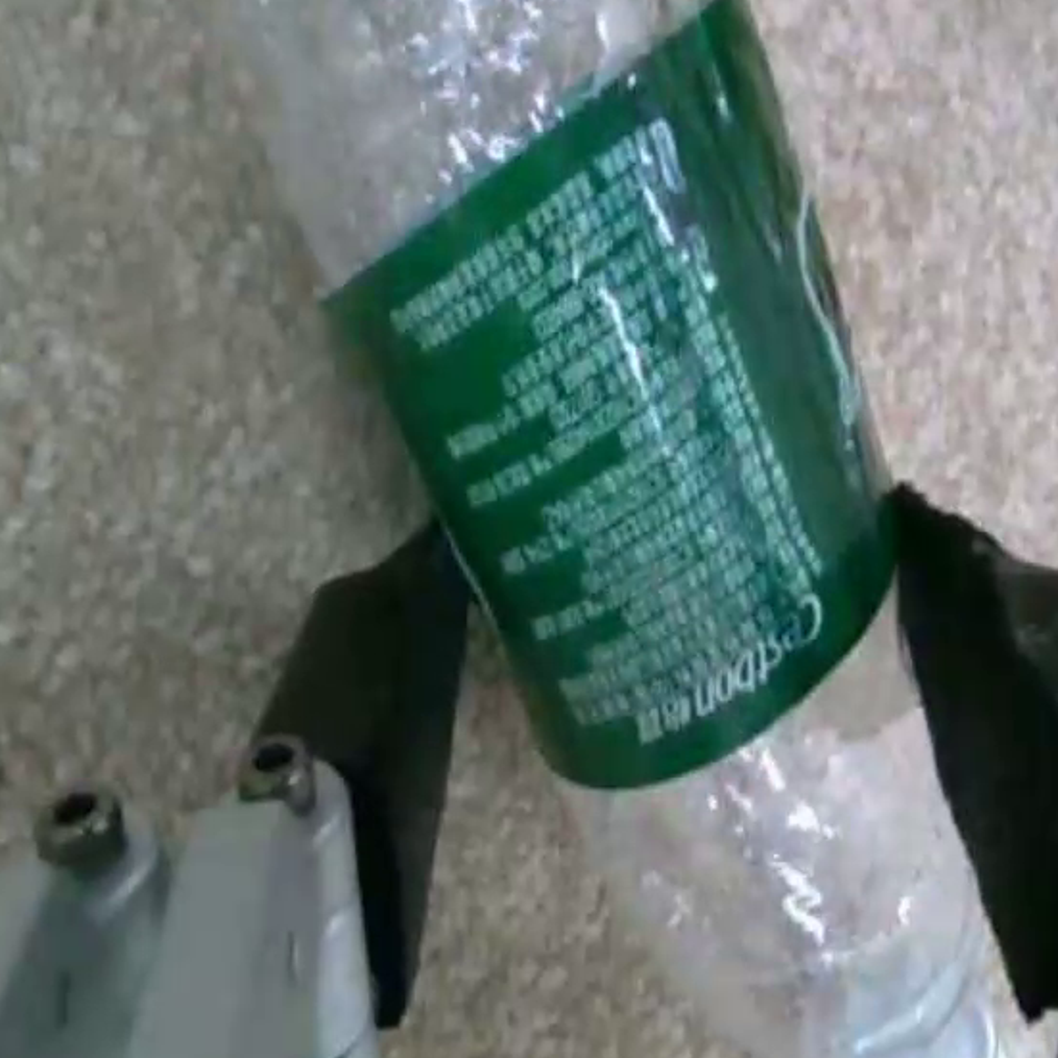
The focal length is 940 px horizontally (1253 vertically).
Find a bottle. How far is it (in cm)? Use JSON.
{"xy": [548, 196], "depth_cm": 10.5}
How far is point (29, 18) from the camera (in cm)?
11.0
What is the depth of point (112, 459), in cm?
11.3
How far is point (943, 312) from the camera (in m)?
0.22
